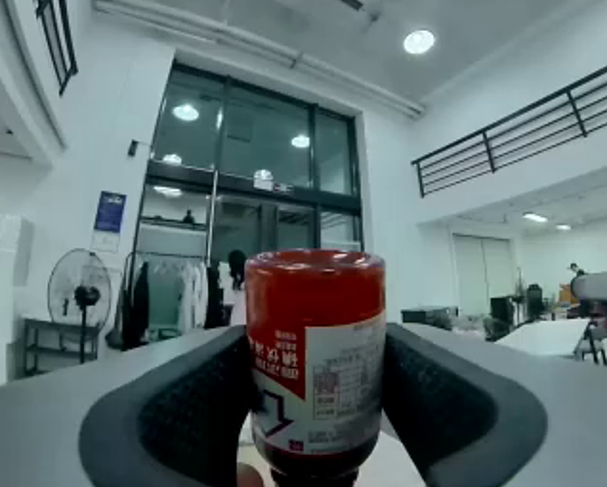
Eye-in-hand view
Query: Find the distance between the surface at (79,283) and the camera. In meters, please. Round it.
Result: Maybe 2.3 m.
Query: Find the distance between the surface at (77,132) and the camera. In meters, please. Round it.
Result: Maybe 3.0 m.
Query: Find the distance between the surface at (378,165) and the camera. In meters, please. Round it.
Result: Maybe 5.6 m.
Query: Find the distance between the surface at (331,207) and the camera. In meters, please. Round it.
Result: Maybe 5.3 m.
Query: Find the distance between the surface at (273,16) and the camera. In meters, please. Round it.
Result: Maybe 4.4 m.
